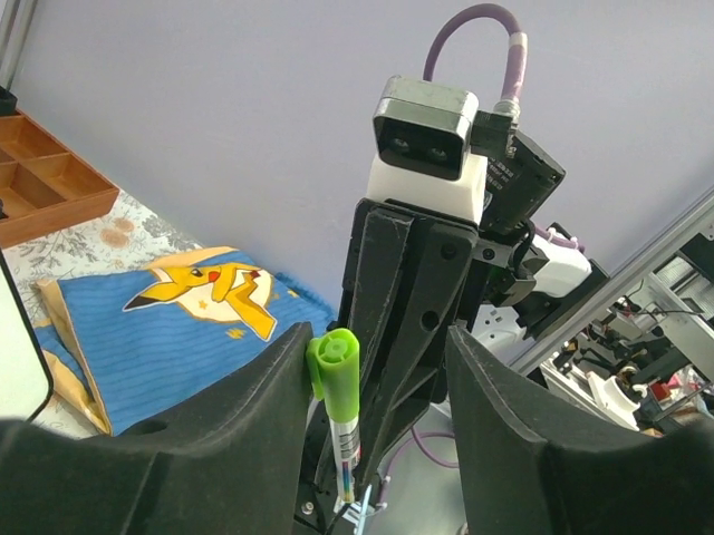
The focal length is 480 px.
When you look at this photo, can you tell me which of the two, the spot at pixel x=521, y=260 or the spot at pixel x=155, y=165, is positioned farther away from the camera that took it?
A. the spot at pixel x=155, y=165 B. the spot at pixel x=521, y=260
A
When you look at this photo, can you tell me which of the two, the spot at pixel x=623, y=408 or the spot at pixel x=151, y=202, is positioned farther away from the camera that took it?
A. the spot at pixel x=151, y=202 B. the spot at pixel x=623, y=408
B
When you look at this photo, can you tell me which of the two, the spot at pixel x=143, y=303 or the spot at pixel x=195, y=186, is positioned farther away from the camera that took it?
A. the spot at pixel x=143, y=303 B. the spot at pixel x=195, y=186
B
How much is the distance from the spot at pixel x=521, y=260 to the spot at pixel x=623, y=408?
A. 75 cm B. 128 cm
B
